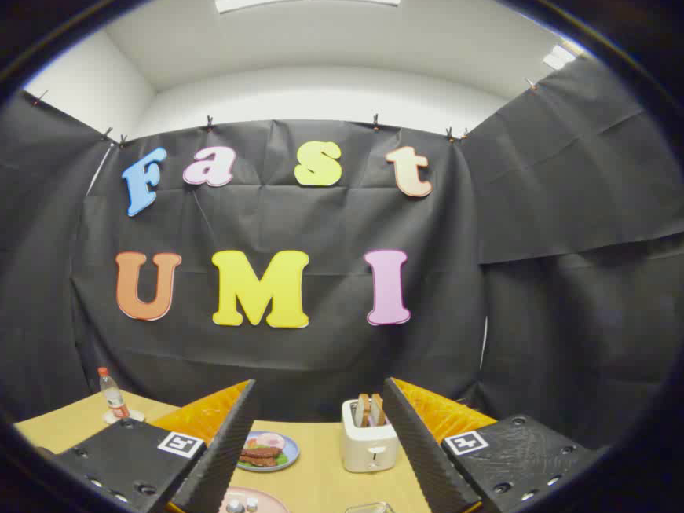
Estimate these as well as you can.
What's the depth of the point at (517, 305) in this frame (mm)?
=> approx. 698 mm
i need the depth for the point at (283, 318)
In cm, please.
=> approx. 82.2 cm
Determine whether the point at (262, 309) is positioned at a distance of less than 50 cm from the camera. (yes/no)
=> no
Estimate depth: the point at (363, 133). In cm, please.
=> approx. 108.7 cm
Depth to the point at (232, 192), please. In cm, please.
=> approx. 89.6 cm
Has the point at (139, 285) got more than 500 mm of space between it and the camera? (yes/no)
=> yes
